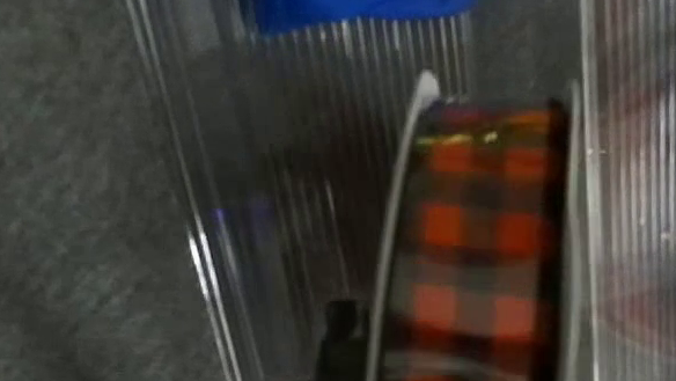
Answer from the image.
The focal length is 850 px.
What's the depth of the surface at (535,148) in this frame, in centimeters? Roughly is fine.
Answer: 15 centimeters
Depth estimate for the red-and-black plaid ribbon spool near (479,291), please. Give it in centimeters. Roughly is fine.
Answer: 14 centimeters
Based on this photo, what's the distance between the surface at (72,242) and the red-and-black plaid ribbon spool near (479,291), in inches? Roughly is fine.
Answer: 3 inches
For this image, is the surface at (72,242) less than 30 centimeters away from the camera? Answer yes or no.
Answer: Yes
